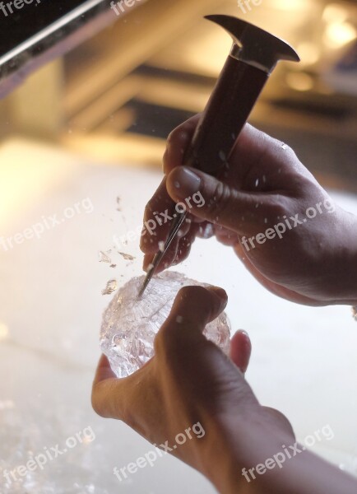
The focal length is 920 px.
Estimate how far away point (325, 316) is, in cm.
75.3
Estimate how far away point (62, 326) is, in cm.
72.8
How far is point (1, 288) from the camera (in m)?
0.742
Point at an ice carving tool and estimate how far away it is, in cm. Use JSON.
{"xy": [230, 104], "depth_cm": 55.1}
